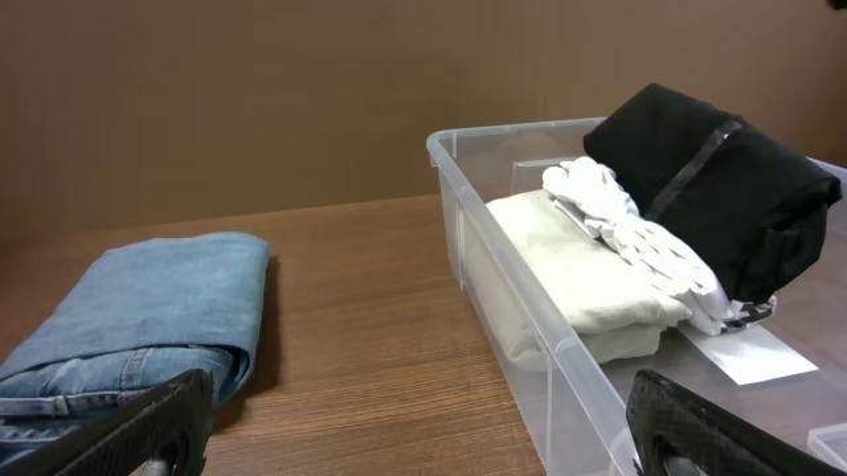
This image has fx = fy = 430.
Question: Estimate the distance from the fingertips to the container at (492, 160).
Answer: Approximately 37.4 centimeters.

Question: Need depth of the denim at (156, 316) from the camera.
Answer: Approximately 33.1 centimeters.

Question: How far apart are the fingertips and the white garment at (592, 198)?
Answer: Approximately 33.1 centimeters.

Question: What is the fingertip distance to the cream garment at (618, 312)?
Answer: Approximately 23.4 centimeters.

Question: What lateral offset separates the denim at (156, 316) from the gripper's fingertips?
Answer: Left: 20.8 centimeters.

